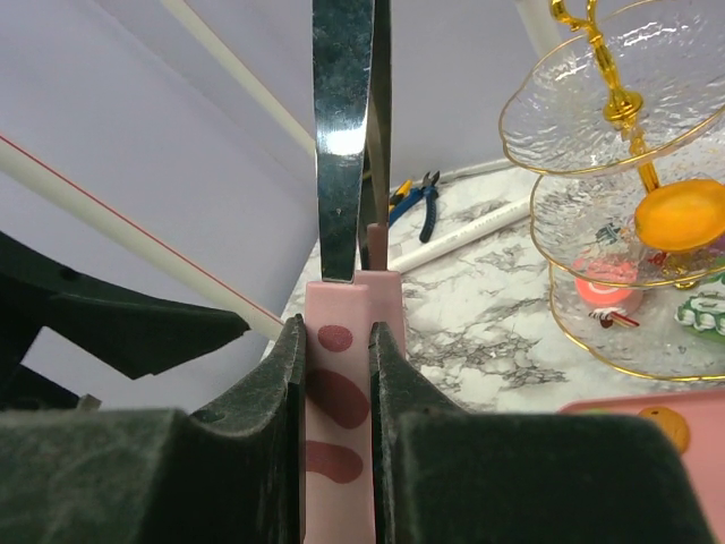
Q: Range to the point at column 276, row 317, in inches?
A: Roughly 19.2 inches.
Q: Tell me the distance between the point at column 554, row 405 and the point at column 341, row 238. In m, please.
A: Roughly 0.393 meters.
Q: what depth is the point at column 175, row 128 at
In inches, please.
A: Roughly 30.8 inches.
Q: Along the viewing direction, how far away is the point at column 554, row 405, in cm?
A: Roughly 44.4 centimeters.
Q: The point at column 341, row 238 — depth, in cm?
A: Roughly 13.4 centimeters.
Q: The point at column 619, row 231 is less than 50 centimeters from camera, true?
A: Yep.
